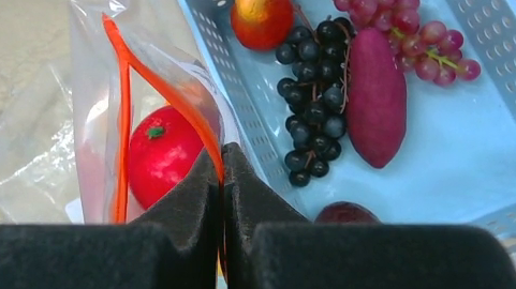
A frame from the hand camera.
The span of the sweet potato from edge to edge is 4.4 cm.
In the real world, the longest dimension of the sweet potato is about 11.2 cm.
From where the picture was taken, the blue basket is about 35.0 cm away.
